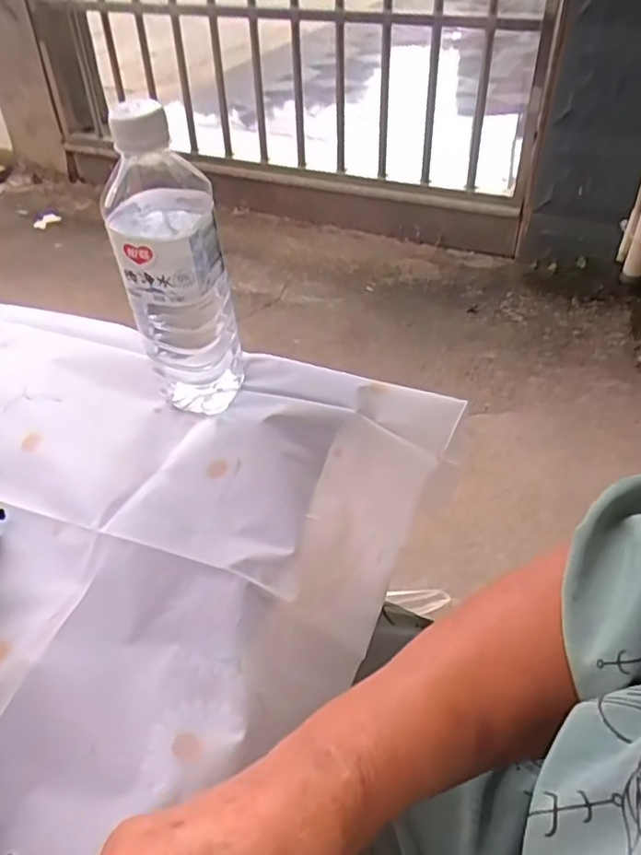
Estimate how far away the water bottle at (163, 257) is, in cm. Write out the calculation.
Edges: (137, 99), (196, 413)
Actual span ≈ 21.4 cm
Span in pixels = sqrt((196 - 137)^2 + (413 - 99)^2) = 319 px
Focal length ≈ 660 px
Distance from the camera = focal length * actual span / span in pixels = 660 * 21.4 / 319 = 44.3 cm
